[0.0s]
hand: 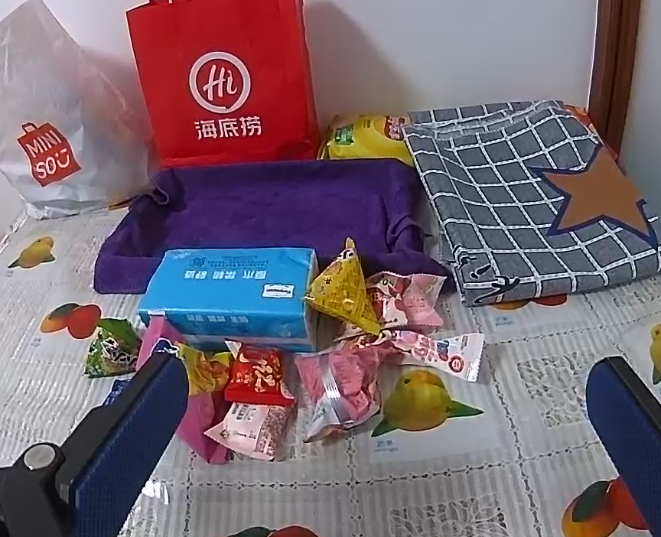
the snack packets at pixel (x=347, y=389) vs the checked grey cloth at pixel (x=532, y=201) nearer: snack packets
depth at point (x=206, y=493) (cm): 31.7
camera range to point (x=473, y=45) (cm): 63.4
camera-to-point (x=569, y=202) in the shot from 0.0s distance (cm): 50.8
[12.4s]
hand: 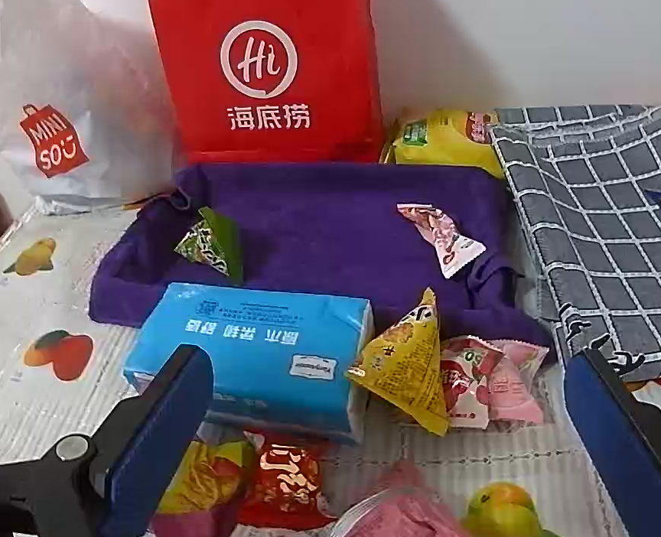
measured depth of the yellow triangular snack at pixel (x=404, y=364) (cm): 26.9
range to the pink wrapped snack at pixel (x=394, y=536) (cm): 20.3
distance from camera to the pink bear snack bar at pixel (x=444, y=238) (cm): 39.8
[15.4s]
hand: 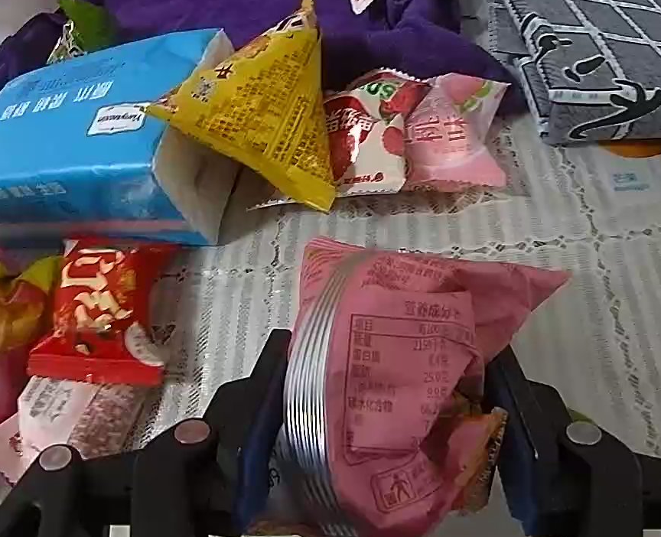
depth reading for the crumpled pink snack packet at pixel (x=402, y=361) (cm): 8.4
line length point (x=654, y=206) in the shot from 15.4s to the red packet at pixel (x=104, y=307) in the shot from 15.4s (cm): 21.8
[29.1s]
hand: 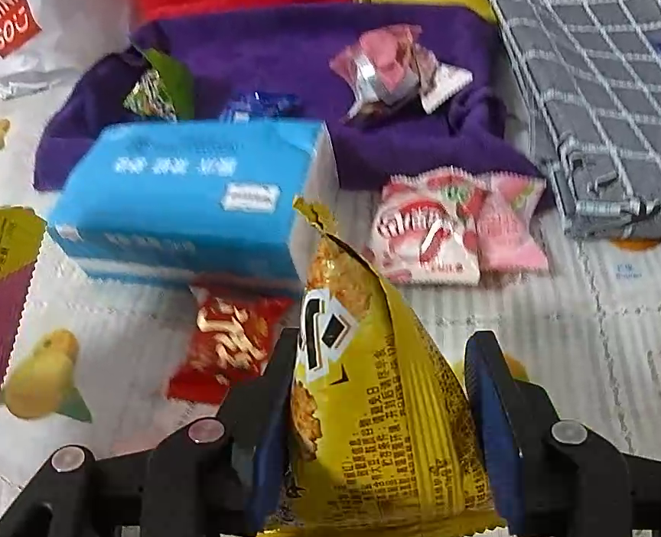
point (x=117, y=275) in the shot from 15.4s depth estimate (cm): 16.5
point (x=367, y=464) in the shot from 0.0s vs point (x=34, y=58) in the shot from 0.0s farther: point (x=34, y=58) in the shot from 0.0s
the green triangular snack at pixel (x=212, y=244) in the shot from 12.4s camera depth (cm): 41.0
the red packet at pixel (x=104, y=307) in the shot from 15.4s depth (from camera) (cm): 15.6
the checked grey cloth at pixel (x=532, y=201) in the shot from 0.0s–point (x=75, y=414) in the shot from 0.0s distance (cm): 54.4
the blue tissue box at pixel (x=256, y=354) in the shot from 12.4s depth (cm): 28.5
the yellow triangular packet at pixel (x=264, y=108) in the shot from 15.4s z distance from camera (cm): 15.4
